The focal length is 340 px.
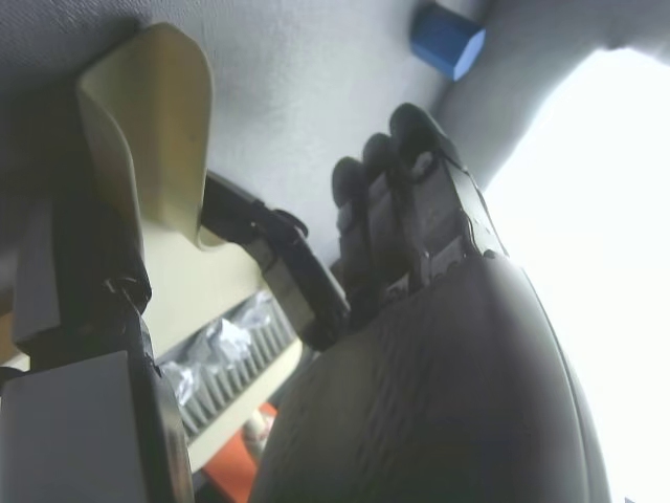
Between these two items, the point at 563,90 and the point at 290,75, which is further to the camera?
the point at 563,90

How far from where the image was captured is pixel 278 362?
34.4 cm

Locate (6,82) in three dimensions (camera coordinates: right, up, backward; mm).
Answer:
(-83, 44, -78)

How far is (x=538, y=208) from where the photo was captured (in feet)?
1.243

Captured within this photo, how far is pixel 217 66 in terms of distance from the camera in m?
0.122

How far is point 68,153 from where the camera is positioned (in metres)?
0.100

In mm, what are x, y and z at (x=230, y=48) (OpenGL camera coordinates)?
(-45, 78, -122)

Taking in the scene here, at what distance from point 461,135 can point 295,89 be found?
0.837 feet

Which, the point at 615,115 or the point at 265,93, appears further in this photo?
the point at 615,115

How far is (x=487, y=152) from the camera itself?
0.359 m

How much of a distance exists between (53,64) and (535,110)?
1.132 feet

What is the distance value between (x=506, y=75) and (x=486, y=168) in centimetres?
8.7

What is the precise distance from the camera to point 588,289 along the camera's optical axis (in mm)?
408

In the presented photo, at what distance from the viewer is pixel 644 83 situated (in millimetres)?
263

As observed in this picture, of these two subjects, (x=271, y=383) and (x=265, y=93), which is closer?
(x=265, y=93)

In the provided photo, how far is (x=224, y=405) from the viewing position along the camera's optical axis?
1.004ft

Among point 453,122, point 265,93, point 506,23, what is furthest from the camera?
point 453,122

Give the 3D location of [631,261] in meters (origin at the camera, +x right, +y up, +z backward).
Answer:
(0.293, 0.007, -0.366)

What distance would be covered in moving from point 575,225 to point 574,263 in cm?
5.0

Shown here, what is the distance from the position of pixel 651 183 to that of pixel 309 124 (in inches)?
12.64

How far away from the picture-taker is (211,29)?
0.112 metres

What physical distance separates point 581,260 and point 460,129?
0.667 feet

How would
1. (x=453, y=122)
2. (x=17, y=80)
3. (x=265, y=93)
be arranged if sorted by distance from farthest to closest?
(x=453, y=122) → (x=265, y=93) → (x=17, y=80)
